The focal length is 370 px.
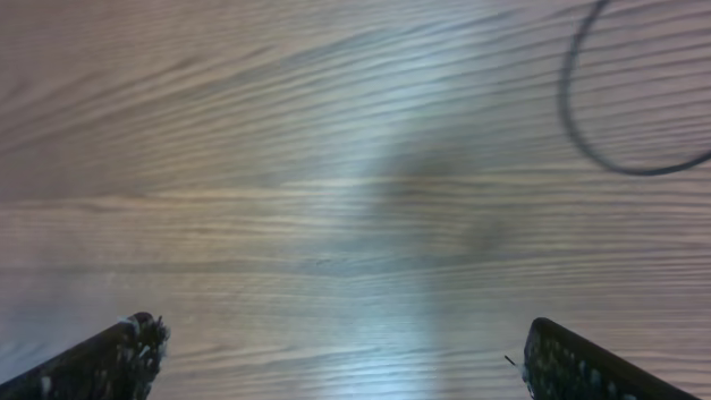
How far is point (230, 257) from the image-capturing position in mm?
355

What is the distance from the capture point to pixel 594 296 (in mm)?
310

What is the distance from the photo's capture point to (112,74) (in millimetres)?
338

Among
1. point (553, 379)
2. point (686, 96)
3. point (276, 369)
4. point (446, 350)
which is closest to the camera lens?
point (553, 379)

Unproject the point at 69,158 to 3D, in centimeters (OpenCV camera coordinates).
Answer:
(-28.7, -4.2, 36.2)

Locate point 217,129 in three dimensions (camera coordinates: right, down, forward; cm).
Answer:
(-12.6, -6.4, 33.2)

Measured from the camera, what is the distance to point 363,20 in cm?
29.6

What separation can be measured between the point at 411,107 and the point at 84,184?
1.087 feet

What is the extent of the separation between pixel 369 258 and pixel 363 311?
0.170ft

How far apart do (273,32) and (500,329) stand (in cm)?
32.5

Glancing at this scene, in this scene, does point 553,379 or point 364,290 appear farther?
point 364,290

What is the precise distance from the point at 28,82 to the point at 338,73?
12.20 inches

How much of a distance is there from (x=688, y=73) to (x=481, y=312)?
0.786 feet

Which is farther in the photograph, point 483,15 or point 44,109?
point 44,109

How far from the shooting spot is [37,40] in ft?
1.12

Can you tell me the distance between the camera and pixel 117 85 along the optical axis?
0.34m

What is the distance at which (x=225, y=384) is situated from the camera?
38.5 centimetres

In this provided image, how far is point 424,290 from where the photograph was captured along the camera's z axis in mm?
332

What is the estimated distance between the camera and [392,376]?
353 mm

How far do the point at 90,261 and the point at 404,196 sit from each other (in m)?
0.34

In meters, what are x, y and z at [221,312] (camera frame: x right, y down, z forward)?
(-0.135, 0.113, 0.368)

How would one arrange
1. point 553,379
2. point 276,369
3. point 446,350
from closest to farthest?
1. point 553,379
2. point 446,350
3. point 276,369

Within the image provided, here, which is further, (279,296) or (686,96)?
(279,296)
